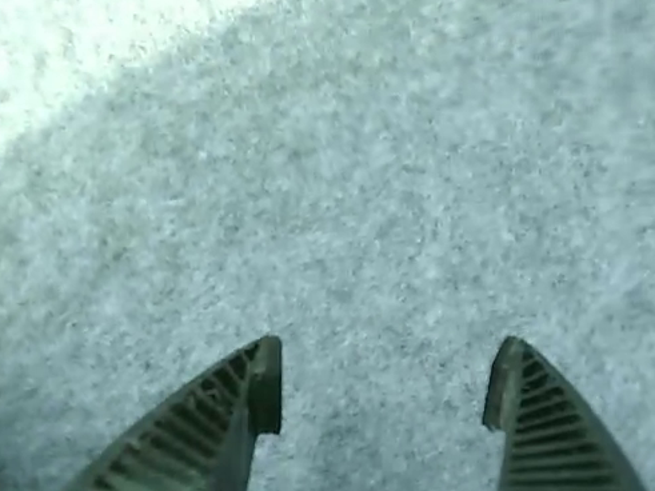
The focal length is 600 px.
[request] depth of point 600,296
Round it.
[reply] 16 cm.
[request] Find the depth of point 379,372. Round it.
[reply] 15 cm.
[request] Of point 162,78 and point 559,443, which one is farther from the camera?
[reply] Point 162,78.
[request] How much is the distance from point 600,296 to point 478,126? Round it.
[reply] 5 cm.
